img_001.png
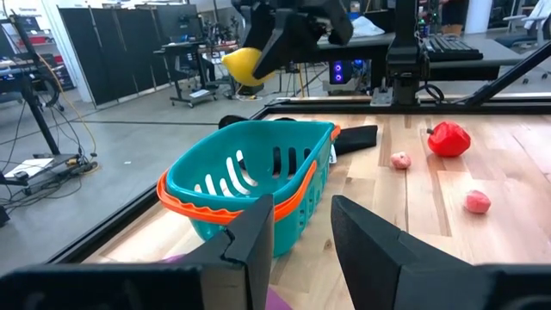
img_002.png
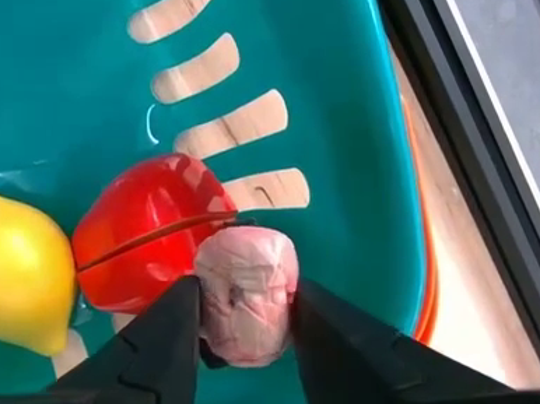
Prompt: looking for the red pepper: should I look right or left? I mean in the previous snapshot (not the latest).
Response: right

